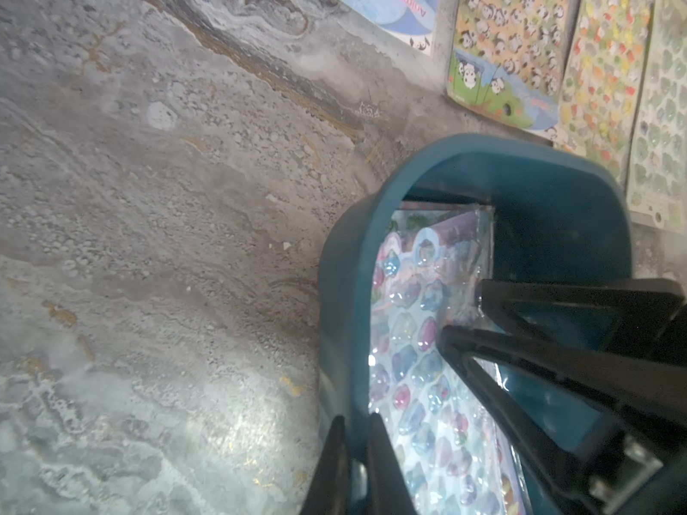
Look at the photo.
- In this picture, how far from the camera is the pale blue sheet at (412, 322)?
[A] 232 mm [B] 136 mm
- [B] 136 mm
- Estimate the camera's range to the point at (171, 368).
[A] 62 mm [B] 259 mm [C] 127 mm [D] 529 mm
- [C] 127 mm
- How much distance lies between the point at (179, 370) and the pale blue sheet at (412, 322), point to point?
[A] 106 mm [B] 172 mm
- [A] 106 mm
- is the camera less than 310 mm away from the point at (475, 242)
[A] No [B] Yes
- [B] Yes
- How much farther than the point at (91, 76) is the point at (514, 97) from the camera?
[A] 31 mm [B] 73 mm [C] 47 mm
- [B] 73 mm
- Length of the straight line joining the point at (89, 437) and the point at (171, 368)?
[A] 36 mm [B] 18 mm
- [A] 36 mm
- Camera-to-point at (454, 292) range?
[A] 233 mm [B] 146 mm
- [B] 146 mm
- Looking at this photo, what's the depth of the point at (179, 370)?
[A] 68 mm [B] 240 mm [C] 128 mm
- [C] 128 mm
